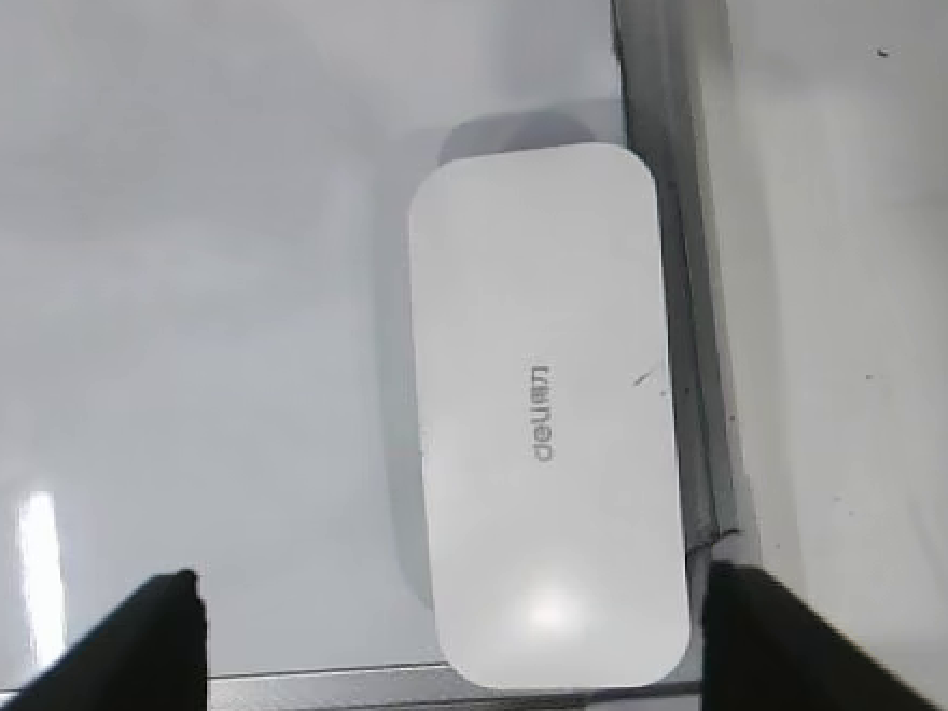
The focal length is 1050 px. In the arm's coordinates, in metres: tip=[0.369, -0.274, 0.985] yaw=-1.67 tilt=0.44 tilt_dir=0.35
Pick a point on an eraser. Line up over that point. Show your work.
Eraser: at (548, 416)
Spot straight below the gripper: (551, 499)
Gap right in the picture ≈ -0.001 m
Gap up in the picture ≈ 0.021 m
Picture right, in the arm's axes = (cos(yaw), sin(yaw)) = (cos(-1.67), sin(-1.67)) = (-0.099, -0.995)
Picture up, in the arm's axes = (-sin(yaw), cos(yaw)) = (0.995, -0.099)
Move = gap right × picture right + gap up × picture up = -0.001 × (-0.099, -0.995) + 0.021 × (0.995, -0.099) = (0.021, -0.001) m
Goal = tip + move = (0.369, -0.274) + (0.021, -0.001) = (0.390, -0.275) m
Distance to move = √(0.021² + (-0.001)²) = 0.021 m
Lined up already (within 0.02 m)? 0.021 ≥ 0.02, so no
